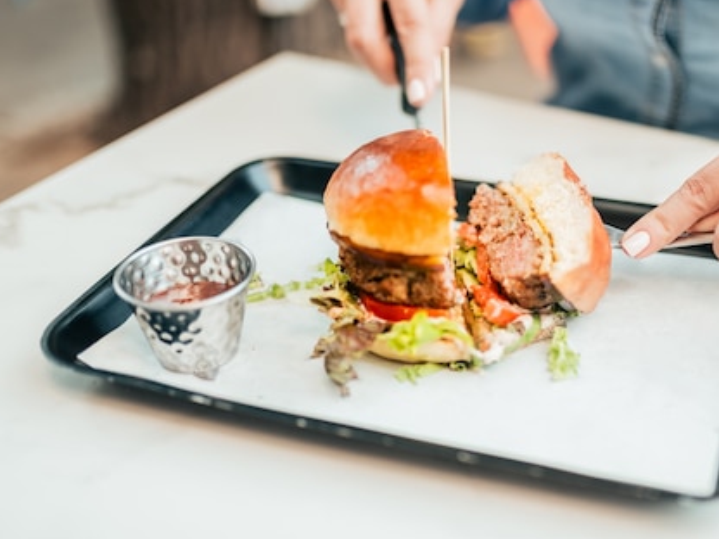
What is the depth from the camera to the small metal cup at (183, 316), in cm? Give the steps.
Edges: (204, 236), (204, 379)
Actual size parallel to the image plane ≈ 7.0 cm
Apparent size = 379 − 236 = 143 px
Focal length ≈ 1030 px
Distance = focal length × actual size ÷ apparent size = 1030 × 7.0 ÷ 143 = 50.4 cm
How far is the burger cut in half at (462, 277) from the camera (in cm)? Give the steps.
Edges: (312, 296), (604, 294)
Actual size parallel to the image plane ≈ 14.9 cm
Apparent size = √((604 − 312)² + (296 − 294)²) = 292 px
Distance = focal length × actual size ÷ apparent size = 1030 × 14.9 ÷ 292 = 52.6 cm
